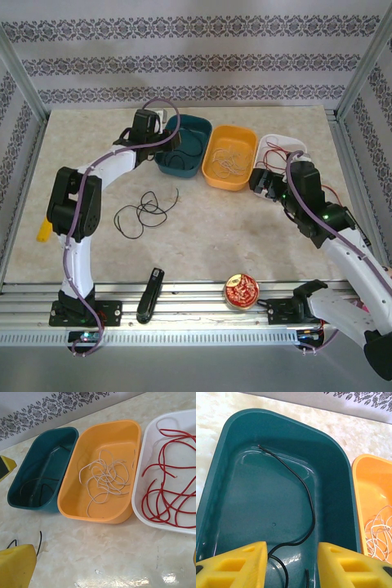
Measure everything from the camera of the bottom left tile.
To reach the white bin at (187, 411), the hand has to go right.
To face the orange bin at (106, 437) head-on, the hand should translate 0.019 meters left and 0.017 meters up.
